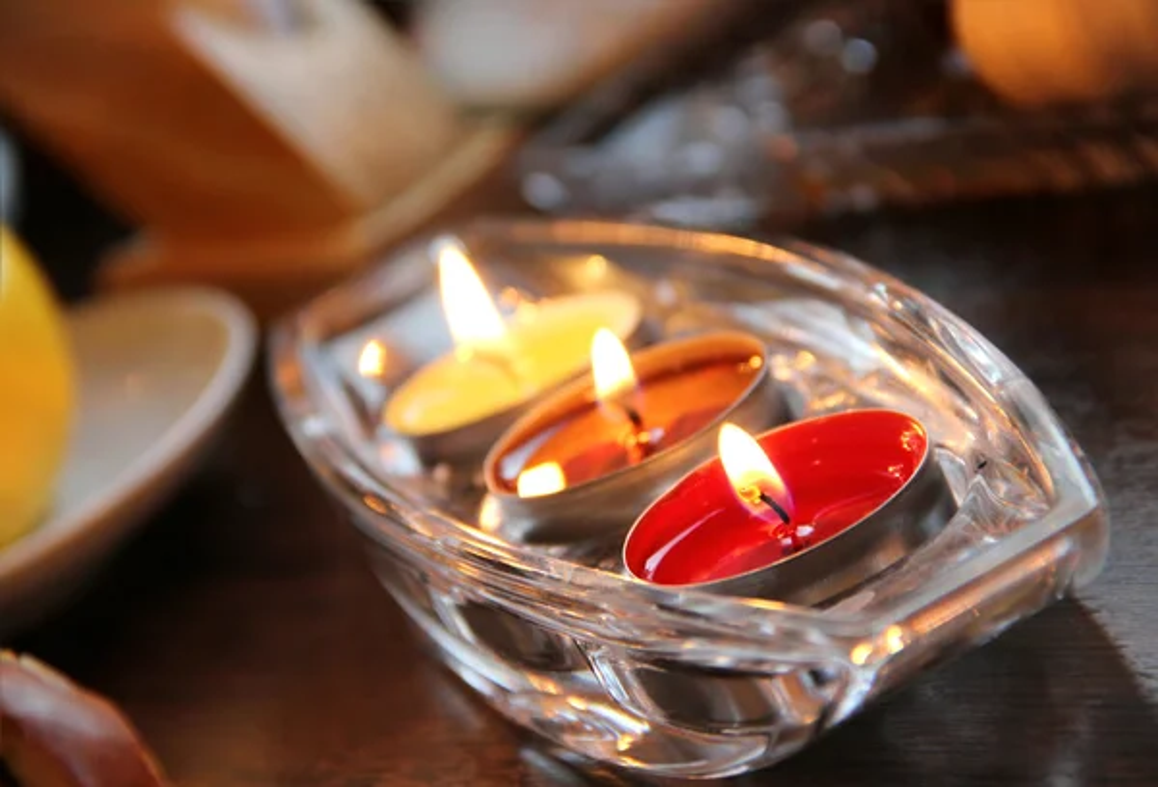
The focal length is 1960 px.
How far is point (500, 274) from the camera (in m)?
0.31
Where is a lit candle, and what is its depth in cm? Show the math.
Position in the image: (794, 508)
Opposite edges: (624, 558), (940, 473)
Size in pixels = √((940 - 624)² + (558 - 473)²) = 327 px
Actual size ≈ 3.7 cm
Depth = focal length · actual size / size in pixels = 1960 · 3.7 / 327 = 22.2 cm
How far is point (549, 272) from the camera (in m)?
0.31
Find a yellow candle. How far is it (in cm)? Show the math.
Position in the image: (500, 352)
Opposite edges: (386, 406), (628, 294)
Size in pixels = √((628 - 386)² + (406 - 294)²) = 267 px
Actual size ≈ 3.8 cm
Depth = focal length · actual size / size in pixels = 1960 · 3.8 / 267 = 27.9 cm
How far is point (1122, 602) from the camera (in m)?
0.22
